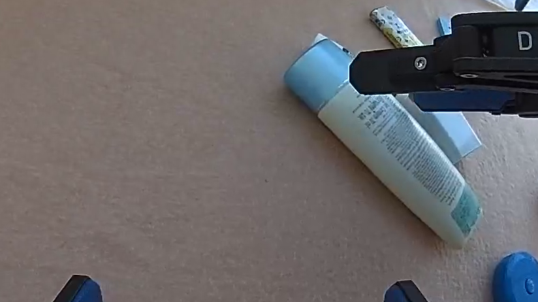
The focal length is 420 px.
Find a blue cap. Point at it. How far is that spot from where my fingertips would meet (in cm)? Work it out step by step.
Where the fingertips would meet: at (243, 275), depth ≈ 13.1 cm
Blue cap: at (318, 75), depth ≈ 22.1 cm
Ahead = object depth - fingertip depth = 22.1 - 13.1 = 9.0 cm
Right of the fingertips ≈ 4.0 cm
Down from the fingertips ≈ -8.4 cm
Distance = √(ahead² + right² + down²) = √(9.0² + 4.0² + (-8.4)²) = 12.9 cm
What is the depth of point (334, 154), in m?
0.23
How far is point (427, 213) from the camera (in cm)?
21.5
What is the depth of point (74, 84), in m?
0.21
